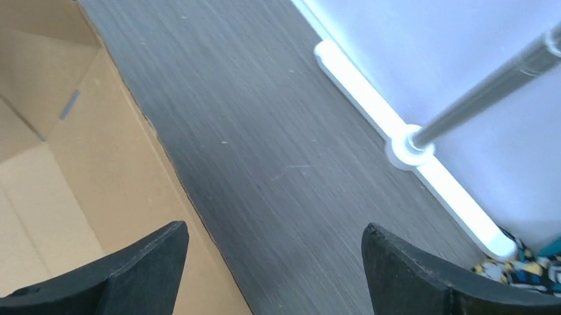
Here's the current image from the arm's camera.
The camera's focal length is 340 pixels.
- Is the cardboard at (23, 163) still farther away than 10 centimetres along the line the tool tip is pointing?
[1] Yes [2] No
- 1
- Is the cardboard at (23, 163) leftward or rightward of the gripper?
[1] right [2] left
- 2
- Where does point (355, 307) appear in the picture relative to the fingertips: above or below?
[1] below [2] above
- 1
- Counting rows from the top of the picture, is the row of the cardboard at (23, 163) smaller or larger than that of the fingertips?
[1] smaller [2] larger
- 1
